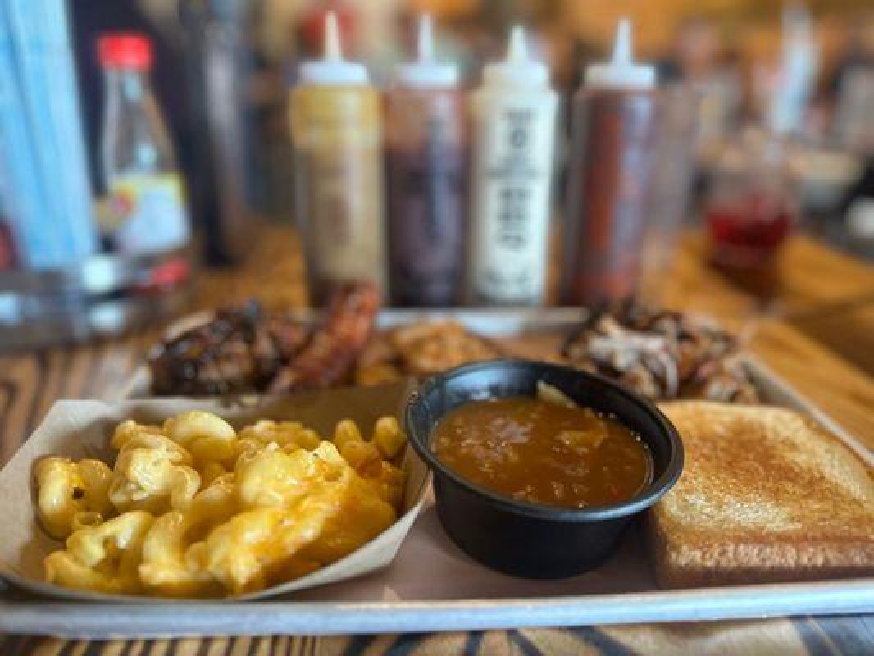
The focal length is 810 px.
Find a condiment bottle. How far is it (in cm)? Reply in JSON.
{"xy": [425, 177], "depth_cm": 58.0}
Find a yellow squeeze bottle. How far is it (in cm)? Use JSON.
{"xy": [340, 171], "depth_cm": 57.6}
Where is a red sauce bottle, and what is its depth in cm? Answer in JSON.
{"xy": [610, 177], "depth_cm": 57.6}
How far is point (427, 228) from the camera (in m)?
0.59
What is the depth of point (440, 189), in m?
0.58
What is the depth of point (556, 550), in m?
0.36
